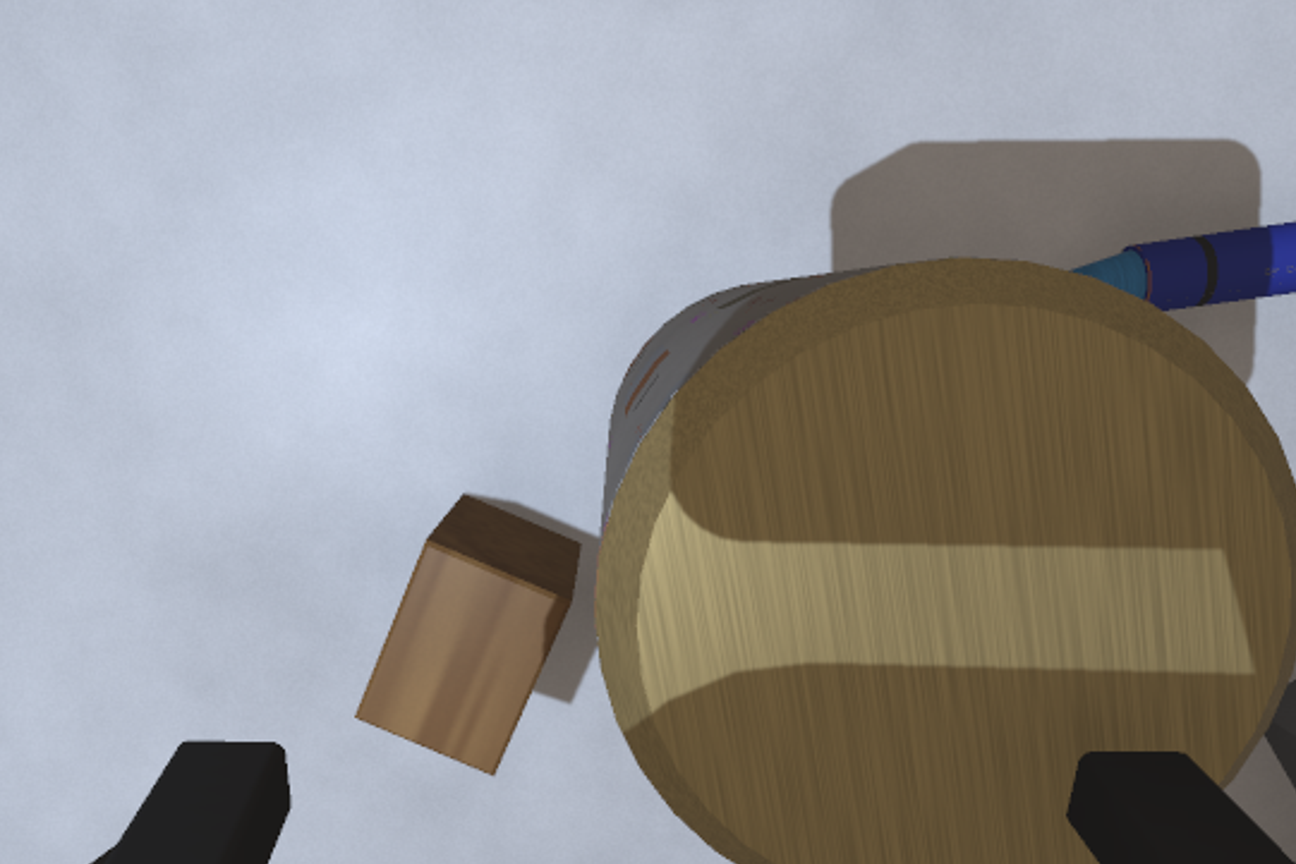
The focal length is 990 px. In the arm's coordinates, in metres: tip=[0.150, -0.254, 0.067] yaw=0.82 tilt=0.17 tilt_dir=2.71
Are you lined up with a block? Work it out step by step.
Block: at (473, 633)
Spot straight below the gripper: (672, 742)
Error right in the picture ~ -0.031 m
Error up in the picture ~ -0.017 m, after correcting for the viewing angle (in raw pixels, the point is above the landing spot)
Picture right, in the arm's axes = (cos(yaw), sin(yaw)) = (cos(0.82), sin(0.82)) = (0.682, 0.731)
Picture up, in the arm's axes = (-sin(yaw), cos(yaw)) = (-0.731, 0.682)
Move = error right * picture right + error up * picture up = -0.031 * (0.682, 0.731) + (-0.017) * (-0.731, 0.682) = (-0.009, -0.034) m
New position = tip + move = (0.150, -0.254) + (-0.009, -0.034) = (0.141, -0.288) m
Length of the move = sqrt((-0.009)**2 + (-0.034)**2) = 0.035 m
Lined up (within 0.02 m)? 0.035 >= 0.02, so no
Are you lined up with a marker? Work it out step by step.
Marker: at (1213, 266)
Spot straight below the gripper: (672, 742)
Error right in the picture ~ 0.104 m
Error up in the picture ~ 0.047 m
Picture right, in the arm's axes = (cos(yaw), sin(yaw)) = (cos(0.82), sin(0.82)) = (0.682, 0.731)
Picture up, in the arm's axes = (-sin(yaw), cos(yaw)) = (-0.731, 0.682)
Move = error right * picture right + error up * picture up = 0.104 * (0.682, 0.731) + 0.047 * (-0.731, 0.682) = (0.037, 0.108) m
New position = tip + move = (0.150, -0.254) + (0.037, 0.108) = (0.187, -0.146) m
Length of the move = sqrt(0.037**2 + 0.108**2) = 0.114 m
Lined up (within 0.02 m)? 0.114 >= 0.02, so no
